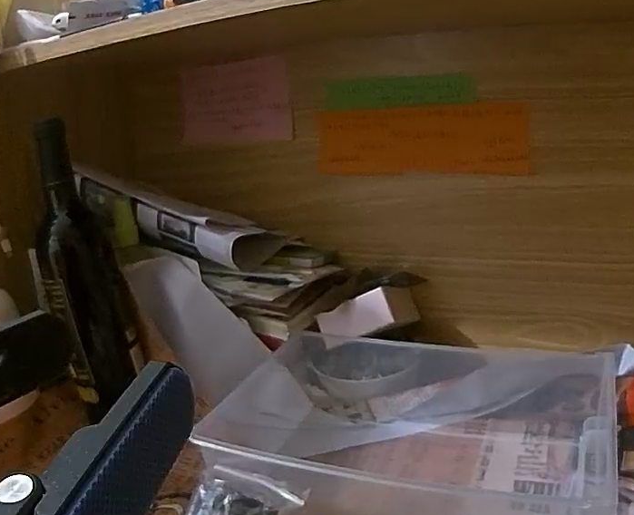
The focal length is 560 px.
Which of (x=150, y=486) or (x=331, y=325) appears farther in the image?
(x=331, y=325)

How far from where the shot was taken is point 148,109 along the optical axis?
0.647 meters

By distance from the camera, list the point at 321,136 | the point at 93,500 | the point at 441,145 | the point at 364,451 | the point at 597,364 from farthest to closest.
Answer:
the point at 321,136
the point at 441,145
the point at 364,451
the point at 597,364
the point at 93,500

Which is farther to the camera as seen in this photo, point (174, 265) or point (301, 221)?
point (301, 221)

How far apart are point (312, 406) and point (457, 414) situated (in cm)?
12.8

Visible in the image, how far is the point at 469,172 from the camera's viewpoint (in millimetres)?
483

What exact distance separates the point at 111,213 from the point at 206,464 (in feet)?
0.865

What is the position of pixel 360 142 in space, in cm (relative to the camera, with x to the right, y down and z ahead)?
(4.1, -11.0, 52.9)

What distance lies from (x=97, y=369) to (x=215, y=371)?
10.7 centimetres

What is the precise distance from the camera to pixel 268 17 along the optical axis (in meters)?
0.328

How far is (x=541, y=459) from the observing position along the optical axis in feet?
1.245

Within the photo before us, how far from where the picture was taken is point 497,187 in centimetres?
47.4

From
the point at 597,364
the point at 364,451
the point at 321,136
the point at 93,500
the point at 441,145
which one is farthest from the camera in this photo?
the point at 321,136

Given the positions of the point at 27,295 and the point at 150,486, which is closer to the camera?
the point at 150,486

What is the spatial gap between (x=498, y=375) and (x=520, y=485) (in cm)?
9.2

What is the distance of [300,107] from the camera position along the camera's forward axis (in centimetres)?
55.0

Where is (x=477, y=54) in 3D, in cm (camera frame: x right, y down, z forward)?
(13.5, -17.6, 44.7)

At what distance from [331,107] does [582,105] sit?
0.784 feet

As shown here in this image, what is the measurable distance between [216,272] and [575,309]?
33.2cm

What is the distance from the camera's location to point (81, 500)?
76mm

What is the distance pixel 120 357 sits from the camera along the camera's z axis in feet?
1.535

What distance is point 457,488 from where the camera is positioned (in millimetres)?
270

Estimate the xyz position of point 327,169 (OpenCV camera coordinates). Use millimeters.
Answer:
(10, -88, 555)
